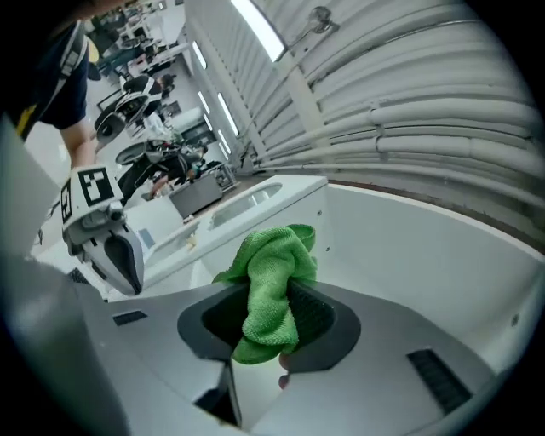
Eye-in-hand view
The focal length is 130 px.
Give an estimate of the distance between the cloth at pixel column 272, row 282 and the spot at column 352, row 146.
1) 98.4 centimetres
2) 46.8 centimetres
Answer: 1
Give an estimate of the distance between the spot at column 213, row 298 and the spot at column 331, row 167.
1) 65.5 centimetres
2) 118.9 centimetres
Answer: 2
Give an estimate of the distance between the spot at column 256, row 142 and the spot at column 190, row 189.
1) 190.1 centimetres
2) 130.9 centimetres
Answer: 1
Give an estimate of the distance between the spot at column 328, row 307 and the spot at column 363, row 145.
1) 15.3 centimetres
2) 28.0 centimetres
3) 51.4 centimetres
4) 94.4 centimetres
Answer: 4
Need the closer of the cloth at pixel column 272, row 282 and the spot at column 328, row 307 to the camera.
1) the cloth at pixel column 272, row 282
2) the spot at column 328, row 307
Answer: 2
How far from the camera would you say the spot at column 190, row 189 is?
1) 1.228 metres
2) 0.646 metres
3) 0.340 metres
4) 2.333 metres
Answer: 4
